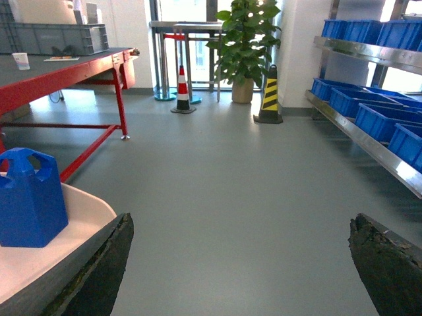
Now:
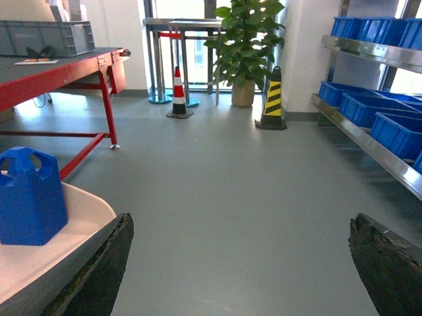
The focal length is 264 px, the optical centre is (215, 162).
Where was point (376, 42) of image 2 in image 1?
[359, 41]
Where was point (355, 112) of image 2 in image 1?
[342, 104]
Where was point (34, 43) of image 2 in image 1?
[57, 43]
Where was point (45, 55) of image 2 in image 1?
[67, 53]
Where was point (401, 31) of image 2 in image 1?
[377, 32]
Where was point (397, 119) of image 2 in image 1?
[376, 108]
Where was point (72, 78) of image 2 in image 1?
[92, 73]
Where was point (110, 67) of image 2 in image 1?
[122, 65]
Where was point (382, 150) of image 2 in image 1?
[363, 136]
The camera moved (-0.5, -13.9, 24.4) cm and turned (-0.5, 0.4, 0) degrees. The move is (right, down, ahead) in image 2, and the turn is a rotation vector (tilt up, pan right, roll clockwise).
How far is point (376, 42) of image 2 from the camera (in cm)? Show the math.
In image 1: (359, 41)
Lens distortion: small
Corrected for the turn = (359, 41) rotated by (0.5, -0.4, 0) degrees = (357, 39)
Parallax in x = 357 - 376 = -19 px
Pixels from centre = 357 - 215 = 142 px
Depth = (focal length * move right - pixels from centre * move ahead) / parallax = (264 * (-0.5) - 142 * 24.4) / (-19) = (-132 - 3464.8) / (-19) = -3596.8 / (-19) = 189.3 cm
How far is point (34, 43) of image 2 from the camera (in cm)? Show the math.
In image 1: (57, 43)
Lens distortion: small
Corrected for the turn = (57, 43) rotated by (0.5, -0.4, 0) degrees = (54, 40)
Parallax in x = 54 - 34 = 20 px
Pixels from centre = 54 - 215 = -161 px
Depth = (focal length * move right - pixels from centre * move ahead) / parallax = (264 * (-0.5) - (-161) * 24.4) / 20 = (-132 - (-3928.4)) / 20 = 3796.4 / 20 = 189.8 cm
